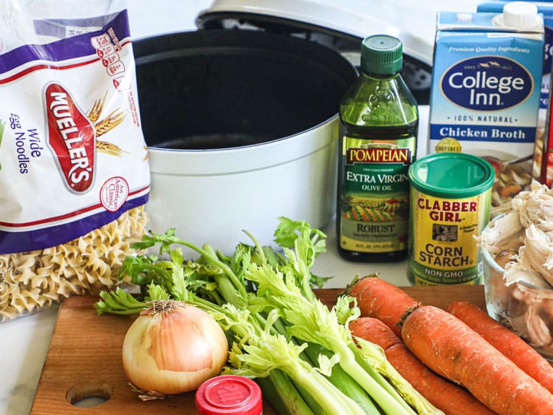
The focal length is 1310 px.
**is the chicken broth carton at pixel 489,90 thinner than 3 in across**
No.

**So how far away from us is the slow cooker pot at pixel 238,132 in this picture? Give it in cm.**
140.3 cm.

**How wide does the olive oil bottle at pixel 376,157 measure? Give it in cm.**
6.7 cm.

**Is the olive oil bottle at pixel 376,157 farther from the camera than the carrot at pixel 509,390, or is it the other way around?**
The olive oil bottle.

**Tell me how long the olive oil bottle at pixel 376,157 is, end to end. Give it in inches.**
8.1 in.

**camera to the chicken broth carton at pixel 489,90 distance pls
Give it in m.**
1.218 m.

